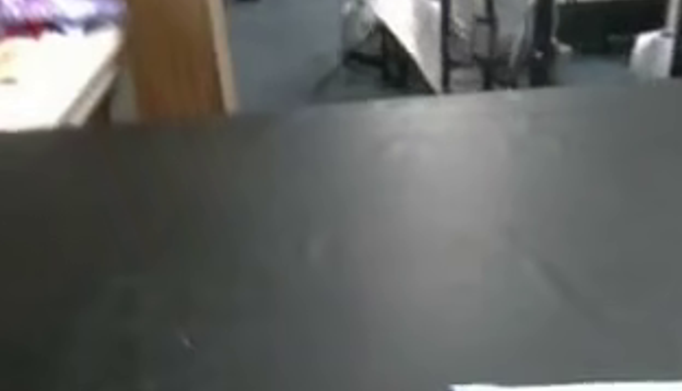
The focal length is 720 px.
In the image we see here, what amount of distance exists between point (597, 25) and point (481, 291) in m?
3.743

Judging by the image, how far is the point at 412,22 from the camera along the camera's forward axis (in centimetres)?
314.4

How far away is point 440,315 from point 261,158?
21.0cm

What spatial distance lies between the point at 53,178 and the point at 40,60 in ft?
1.016

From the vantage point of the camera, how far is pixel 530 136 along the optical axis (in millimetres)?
481

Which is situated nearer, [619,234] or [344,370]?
[344,370]

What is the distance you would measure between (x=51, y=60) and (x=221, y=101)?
10.61 inches

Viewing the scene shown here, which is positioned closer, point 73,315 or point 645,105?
point 73,315

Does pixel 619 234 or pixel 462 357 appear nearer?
pixel 462 357

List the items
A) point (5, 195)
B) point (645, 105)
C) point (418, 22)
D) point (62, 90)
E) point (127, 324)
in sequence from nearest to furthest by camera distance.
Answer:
point (127, 324) < point (5, 195) < point (645, 105) < point (62, 90) < point (418, 22)

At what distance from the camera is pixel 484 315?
0.296 meters

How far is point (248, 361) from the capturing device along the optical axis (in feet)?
0.910

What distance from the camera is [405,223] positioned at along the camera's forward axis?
14.79 inches

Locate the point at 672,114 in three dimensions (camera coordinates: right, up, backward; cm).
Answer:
(23.4, 5.7, -50.4)

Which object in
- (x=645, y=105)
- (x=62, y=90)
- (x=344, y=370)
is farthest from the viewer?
(x=62, y=90)

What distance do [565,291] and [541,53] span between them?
1.999 meters

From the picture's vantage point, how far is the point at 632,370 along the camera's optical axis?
0.845 ft

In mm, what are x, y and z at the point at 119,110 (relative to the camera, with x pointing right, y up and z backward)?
(-322, 122, -1075)

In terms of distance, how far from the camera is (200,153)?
0.485 meters

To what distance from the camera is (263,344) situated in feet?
0.943

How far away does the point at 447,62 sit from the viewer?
3.213 m

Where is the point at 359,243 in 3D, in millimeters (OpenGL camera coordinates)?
(10, -24, -358)

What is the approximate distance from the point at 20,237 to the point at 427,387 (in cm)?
24.6
